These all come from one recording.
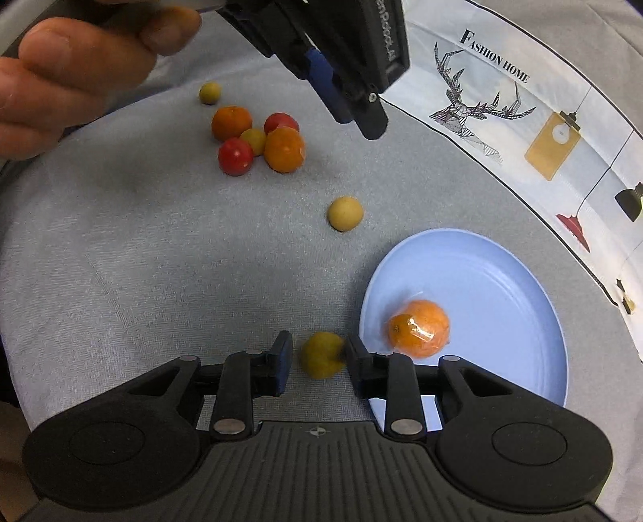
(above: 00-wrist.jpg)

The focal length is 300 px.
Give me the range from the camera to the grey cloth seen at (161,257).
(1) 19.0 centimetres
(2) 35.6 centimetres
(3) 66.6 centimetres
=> 1
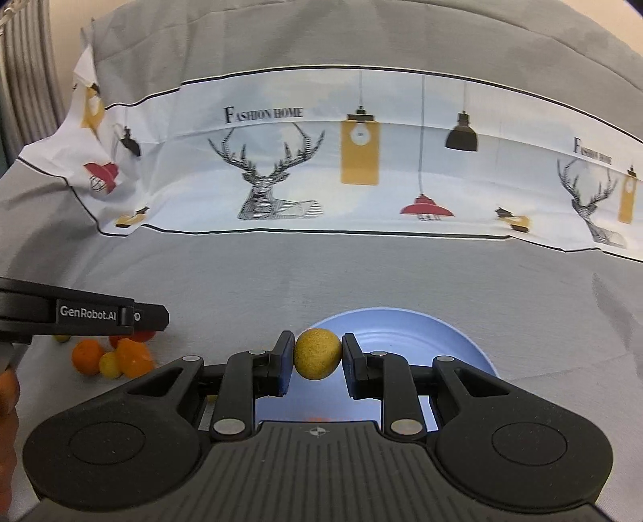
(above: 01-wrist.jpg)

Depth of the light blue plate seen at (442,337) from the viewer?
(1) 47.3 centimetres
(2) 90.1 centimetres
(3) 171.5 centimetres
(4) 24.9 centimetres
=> 4
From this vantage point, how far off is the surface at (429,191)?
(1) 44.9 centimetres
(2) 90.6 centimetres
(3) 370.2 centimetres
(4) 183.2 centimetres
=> 1
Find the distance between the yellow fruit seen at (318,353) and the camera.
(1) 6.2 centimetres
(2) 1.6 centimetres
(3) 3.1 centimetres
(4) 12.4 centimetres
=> 4
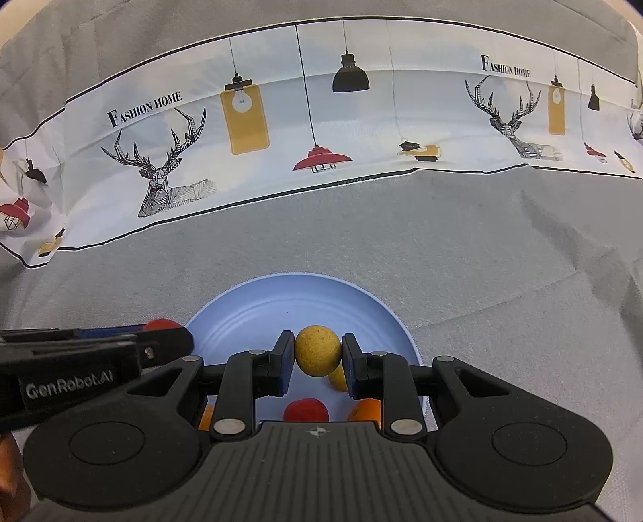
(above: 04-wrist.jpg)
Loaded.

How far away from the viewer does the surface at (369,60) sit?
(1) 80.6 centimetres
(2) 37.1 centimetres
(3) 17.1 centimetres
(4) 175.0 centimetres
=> 2
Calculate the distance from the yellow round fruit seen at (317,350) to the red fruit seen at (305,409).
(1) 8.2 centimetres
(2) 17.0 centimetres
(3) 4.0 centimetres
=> 1
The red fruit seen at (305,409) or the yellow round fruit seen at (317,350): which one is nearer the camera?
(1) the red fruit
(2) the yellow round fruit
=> 2
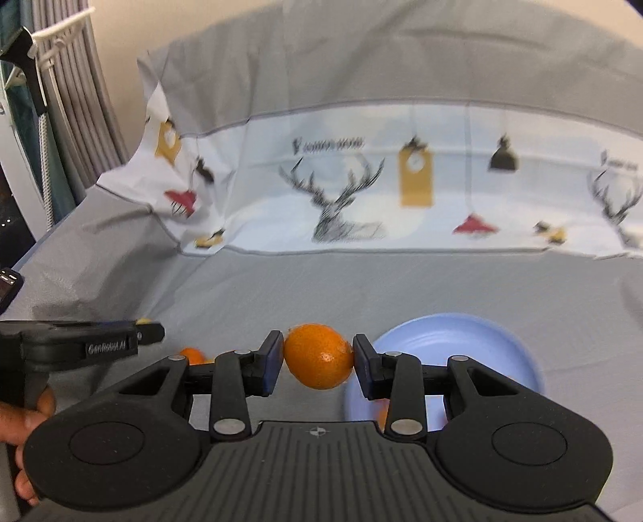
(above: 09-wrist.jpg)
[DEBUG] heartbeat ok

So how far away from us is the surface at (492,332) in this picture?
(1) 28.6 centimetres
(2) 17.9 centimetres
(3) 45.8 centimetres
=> 1
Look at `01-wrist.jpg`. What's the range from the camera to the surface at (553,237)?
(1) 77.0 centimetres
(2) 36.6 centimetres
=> 2
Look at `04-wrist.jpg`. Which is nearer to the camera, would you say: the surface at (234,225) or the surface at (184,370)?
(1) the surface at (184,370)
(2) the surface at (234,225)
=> 1
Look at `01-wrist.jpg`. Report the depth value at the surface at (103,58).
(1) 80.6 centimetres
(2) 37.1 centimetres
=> 2
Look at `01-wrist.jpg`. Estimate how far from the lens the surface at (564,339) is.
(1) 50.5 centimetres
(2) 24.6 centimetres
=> 2
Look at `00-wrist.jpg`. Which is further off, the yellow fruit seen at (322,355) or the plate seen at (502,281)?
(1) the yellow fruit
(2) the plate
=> 2
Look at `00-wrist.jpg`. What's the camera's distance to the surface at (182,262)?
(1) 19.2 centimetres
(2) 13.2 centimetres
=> 1
